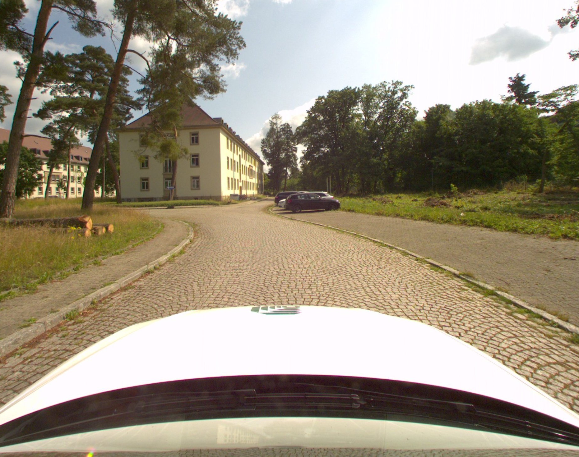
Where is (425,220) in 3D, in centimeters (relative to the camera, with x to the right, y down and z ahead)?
(637, -43, 1475)

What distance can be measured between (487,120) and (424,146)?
19368mm

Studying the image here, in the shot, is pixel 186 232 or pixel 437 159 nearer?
pixel 186 232

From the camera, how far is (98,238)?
26.0ft

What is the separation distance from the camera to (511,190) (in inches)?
1647

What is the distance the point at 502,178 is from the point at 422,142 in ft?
59.9

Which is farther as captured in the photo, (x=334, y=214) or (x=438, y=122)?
(x=438, y=122)

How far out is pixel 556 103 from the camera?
108 feet

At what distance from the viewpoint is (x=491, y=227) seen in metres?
11.5

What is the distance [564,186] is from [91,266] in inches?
1846

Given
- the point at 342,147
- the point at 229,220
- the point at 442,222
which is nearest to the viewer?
the point at 442,222

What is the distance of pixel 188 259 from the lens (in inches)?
289

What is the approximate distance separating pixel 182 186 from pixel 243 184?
21.6 meters

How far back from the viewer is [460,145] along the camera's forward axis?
53.8 m

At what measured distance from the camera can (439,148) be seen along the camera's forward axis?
5982 cm

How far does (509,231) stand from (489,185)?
4412cm

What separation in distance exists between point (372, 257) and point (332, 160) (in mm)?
58414

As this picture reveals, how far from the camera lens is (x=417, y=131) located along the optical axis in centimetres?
6425

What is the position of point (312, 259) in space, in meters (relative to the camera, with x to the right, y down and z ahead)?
(0.47, 0.65, 6.83)

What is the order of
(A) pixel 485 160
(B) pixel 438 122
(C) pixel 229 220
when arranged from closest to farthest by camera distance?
(C) pixel 229 220 < (A) pixel 485 160 < (B) pixel 438 122

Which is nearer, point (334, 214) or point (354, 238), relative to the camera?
point (354, 238)

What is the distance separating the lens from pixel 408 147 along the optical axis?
66147 millimetres

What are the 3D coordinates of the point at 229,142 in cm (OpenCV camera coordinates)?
(-1094, -1533, 5215)
